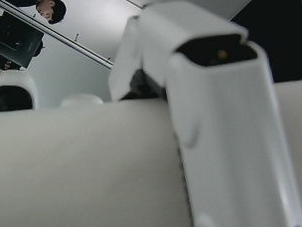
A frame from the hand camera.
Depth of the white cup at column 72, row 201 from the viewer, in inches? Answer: 3.9 in
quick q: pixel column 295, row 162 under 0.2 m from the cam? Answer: Yes
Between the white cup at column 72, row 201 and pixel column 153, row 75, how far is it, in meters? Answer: 0.032 m
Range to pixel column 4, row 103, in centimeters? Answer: 14.8 cm
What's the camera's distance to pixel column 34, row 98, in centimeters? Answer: 15.1 cm
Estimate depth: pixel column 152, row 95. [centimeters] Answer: 11.5 cm
